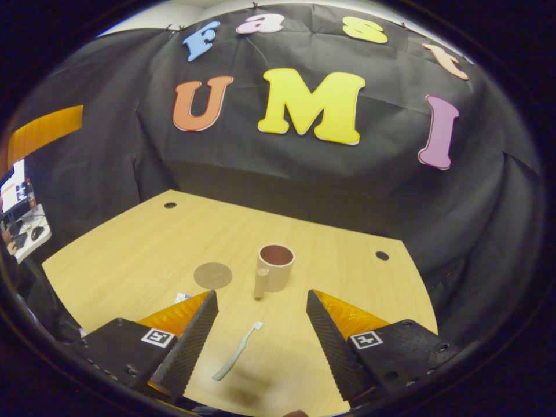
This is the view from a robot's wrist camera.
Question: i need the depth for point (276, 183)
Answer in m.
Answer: Point (276, 183) sits about 0.662 m away.

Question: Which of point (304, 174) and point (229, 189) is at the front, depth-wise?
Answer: The closer one is point (304, 174).

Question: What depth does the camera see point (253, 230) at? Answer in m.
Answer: About 0.586 m from the camera.

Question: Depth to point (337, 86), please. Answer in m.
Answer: Looks like 0.465 m.

